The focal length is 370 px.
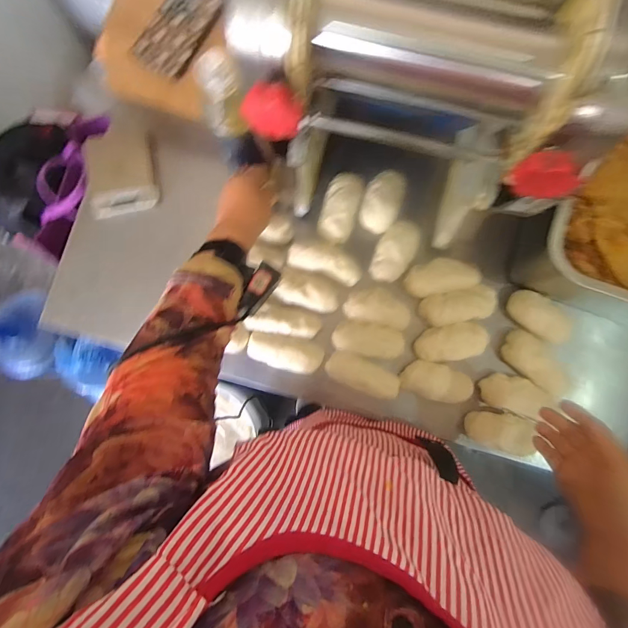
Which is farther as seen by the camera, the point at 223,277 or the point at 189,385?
the point at 223,277

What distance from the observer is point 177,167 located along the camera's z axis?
61.0 cm

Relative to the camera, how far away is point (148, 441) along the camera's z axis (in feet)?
0.87

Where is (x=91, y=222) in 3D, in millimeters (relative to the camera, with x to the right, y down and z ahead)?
(-353, -146, 582)

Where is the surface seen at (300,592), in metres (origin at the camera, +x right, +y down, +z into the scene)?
(-0.007, 0.150, 0.198)

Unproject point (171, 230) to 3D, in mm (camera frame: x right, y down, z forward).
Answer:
(-249, -146, 639)

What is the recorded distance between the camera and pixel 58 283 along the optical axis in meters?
0.58

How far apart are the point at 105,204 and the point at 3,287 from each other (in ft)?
3.92

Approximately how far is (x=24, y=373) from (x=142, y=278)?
685mm

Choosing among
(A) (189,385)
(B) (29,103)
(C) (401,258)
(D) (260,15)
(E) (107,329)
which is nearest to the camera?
(D) (260,15)

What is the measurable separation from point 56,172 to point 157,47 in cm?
39.1

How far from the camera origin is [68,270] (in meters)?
0.58

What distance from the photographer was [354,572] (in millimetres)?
217

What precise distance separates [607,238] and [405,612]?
0.46 meters

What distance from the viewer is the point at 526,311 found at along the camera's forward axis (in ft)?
1.75

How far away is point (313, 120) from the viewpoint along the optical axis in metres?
0.34

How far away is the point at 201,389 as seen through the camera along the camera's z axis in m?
0.36

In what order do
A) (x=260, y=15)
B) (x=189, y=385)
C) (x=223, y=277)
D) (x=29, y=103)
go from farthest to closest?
(x=29, y=103) > (x=223, y=277) > (x=189, y=385) > (x=260, y=15)

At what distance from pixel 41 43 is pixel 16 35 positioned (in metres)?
0.06

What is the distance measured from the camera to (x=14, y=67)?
952mm

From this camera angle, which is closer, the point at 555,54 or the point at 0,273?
the point at 555,54

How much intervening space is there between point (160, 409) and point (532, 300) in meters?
0.51
